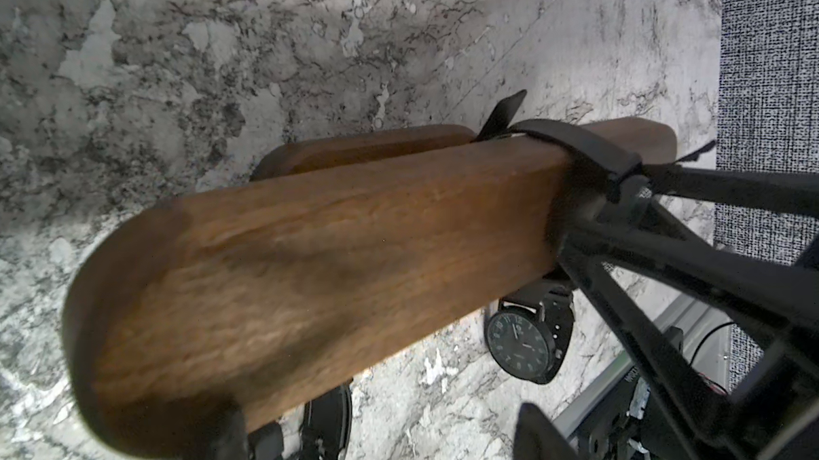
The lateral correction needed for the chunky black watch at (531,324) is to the right.
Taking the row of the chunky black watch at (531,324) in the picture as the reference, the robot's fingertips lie below it.
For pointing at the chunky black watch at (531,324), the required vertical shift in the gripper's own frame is down.
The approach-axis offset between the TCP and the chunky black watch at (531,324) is 12.8 cm.
